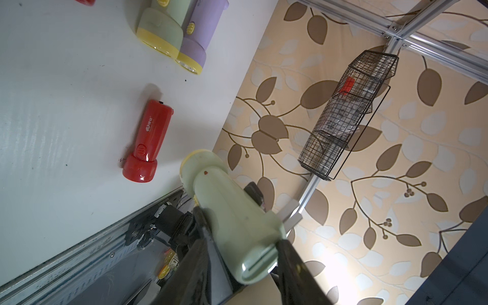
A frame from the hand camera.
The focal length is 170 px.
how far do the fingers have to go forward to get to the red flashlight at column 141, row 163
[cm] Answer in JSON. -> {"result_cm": 17}
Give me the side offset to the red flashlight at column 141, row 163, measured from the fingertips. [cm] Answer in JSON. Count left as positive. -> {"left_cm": 16}
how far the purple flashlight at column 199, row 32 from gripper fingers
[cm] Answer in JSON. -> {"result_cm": 27}
